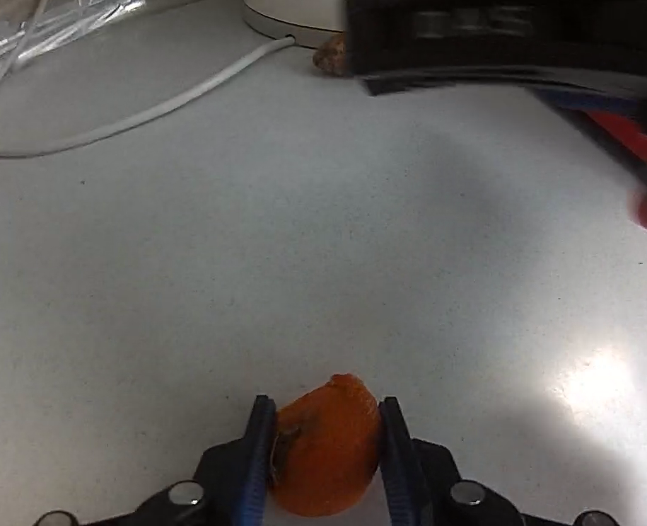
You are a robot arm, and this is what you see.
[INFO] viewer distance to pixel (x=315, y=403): 106 mm.
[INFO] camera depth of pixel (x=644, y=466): 120 mm.
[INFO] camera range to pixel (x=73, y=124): 205 mm.
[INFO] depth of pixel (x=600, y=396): 137 mm.
